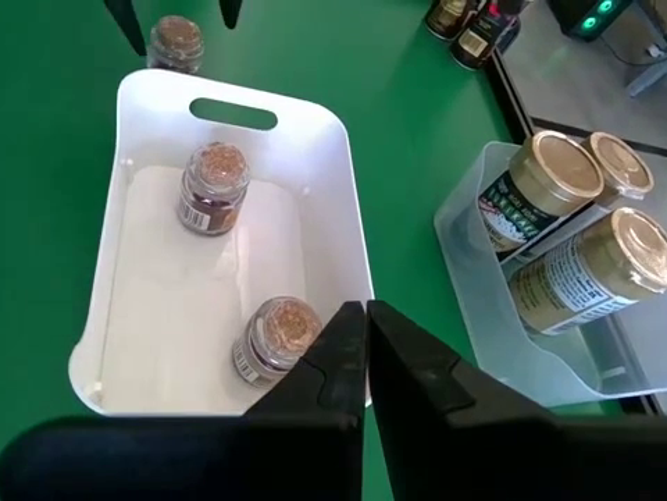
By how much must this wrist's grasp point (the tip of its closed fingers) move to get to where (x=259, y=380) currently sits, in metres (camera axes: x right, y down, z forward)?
(-0.048, 0.056, 0.146)

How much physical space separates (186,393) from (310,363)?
208 mm

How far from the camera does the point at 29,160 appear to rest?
0.29 metres

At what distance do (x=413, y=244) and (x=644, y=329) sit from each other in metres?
0.20

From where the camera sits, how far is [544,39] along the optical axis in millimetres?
2783

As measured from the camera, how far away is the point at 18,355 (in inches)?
9.12

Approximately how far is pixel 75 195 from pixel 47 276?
6.0 cm

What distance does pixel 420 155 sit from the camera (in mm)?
448

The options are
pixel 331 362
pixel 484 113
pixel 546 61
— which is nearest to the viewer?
pixel 331 362

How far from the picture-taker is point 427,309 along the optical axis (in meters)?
0.36

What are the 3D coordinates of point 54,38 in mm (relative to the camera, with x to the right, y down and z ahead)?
(-220, -167, 343)

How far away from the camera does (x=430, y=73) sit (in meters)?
0.53

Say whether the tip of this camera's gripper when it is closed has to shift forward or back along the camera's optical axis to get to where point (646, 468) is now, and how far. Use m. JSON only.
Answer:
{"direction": "back", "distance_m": 0.073}

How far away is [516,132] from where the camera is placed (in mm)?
522

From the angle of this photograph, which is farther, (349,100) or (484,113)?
(484,113)

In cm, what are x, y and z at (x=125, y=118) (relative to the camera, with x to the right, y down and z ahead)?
(-12.5, -7.9, 26.6)

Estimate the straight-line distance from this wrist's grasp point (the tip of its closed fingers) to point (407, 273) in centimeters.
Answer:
26.2

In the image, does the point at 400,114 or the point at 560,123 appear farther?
the point at 560,123

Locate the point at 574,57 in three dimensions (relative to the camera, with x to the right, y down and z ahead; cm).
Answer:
(147.1, -117.7, 280.7)

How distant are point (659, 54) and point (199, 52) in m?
3.44

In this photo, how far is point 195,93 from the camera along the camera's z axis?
266 millimetres

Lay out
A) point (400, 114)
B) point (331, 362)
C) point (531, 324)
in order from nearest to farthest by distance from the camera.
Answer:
point (331, 362), point (531, 324), point (400, 114)

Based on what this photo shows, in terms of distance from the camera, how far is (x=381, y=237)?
375 millimetres

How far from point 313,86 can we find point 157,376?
11.96 inches

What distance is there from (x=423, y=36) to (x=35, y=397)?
1.806ft

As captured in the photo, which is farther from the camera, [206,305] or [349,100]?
[349,100]

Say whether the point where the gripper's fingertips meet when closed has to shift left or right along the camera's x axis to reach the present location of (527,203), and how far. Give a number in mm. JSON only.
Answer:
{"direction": "right", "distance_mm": 130}
